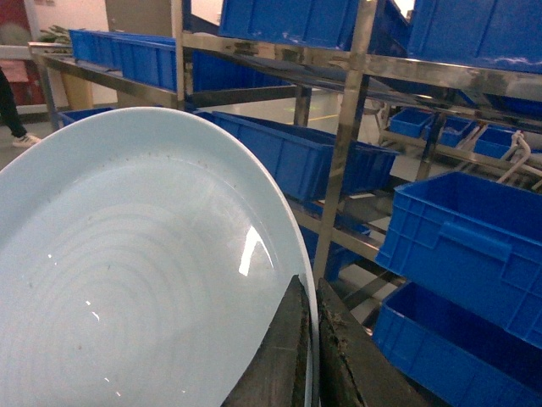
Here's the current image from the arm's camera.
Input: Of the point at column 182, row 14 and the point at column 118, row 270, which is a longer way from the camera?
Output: the point at column 182, row 14
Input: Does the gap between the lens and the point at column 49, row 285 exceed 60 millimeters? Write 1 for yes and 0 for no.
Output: 1
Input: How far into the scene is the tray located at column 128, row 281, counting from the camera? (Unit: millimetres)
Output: 131 millimeters
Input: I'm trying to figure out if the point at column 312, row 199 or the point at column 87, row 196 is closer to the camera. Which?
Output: the point at column 87, row 196
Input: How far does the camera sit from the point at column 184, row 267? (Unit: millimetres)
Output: 125 millimeters
